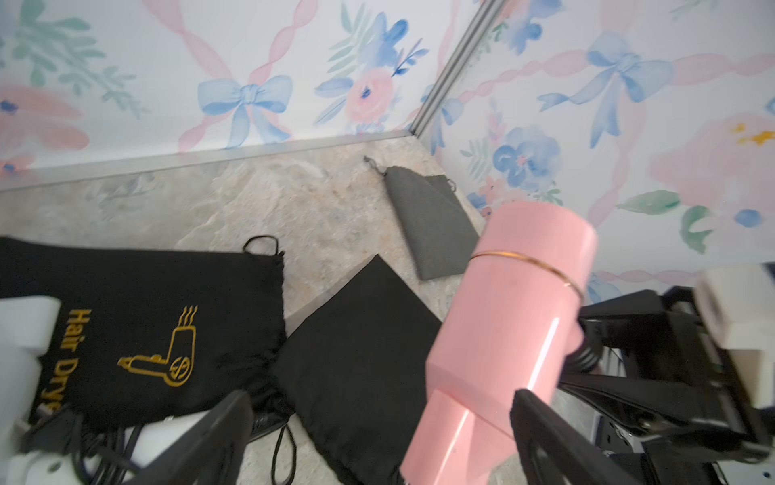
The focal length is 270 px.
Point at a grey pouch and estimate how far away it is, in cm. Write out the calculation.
Pixel: (428, 222)
Edges: (408, 168), (456, 274)
Size in pixels = √((456 − 408)² + (274 − 168)²) = 116 px
Physical size ≈ 23.7 cm
Depth = focal length × physical size / size in pixels = 270 × 23.7 / 116 = 55.2 cm
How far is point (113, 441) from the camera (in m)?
0.193
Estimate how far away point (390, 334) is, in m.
0.382
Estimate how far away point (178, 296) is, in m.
0.292
